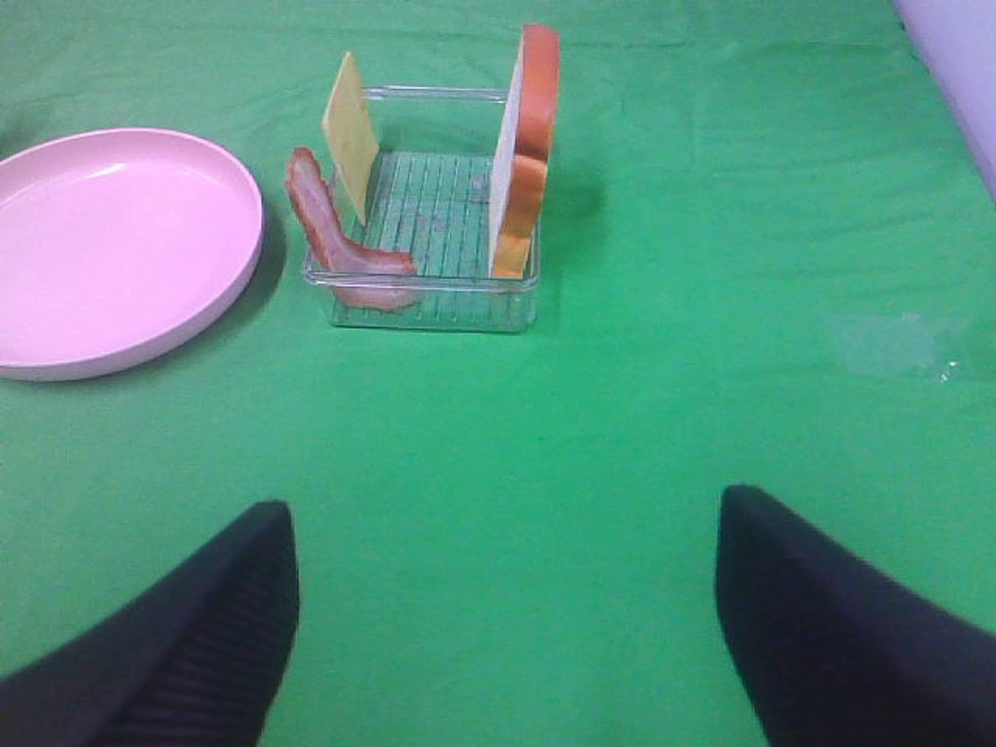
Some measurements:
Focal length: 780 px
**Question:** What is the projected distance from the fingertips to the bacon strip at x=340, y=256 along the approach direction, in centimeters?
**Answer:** 34.2

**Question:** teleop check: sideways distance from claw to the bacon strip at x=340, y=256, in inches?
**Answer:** left by 3.3

